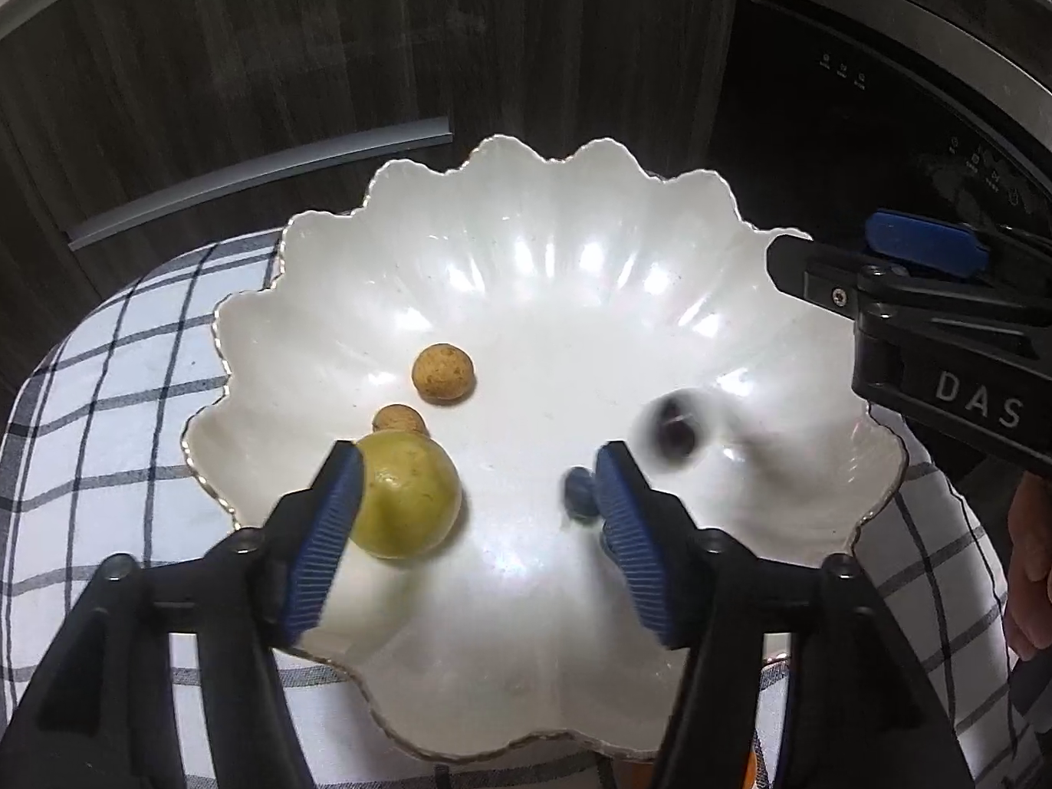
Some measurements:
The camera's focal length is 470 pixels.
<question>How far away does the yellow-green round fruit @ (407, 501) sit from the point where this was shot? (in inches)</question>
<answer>5.8</answer>
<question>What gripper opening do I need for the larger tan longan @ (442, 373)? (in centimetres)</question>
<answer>2.9</answer>
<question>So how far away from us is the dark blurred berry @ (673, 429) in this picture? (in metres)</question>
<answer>0.204</answer>
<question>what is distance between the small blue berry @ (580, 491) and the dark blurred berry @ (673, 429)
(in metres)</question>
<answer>0.061</answer>
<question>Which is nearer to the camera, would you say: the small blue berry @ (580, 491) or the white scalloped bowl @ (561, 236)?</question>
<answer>small blue berry</answer>
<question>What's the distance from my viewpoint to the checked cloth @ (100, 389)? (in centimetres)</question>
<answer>23.0</answer>
